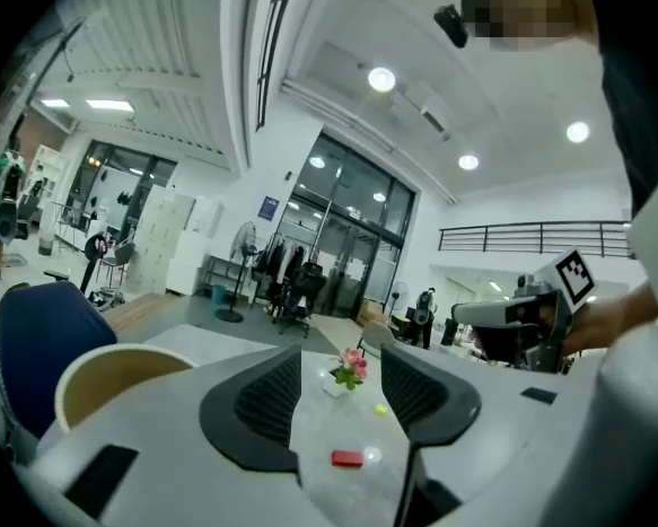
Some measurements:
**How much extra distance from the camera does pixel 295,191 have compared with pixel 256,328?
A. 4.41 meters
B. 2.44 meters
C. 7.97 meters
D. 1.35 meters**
D

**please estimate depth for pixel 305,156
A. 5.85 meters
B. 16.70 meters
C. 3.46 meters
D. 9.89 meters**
C

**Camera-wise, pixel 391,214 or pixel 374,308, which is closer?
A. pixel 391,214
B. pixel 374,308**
B

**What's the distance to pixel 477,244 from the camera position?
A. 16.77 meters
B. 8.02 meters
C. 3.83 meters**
C

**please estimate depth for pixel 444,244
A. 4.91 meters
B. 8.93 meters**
A

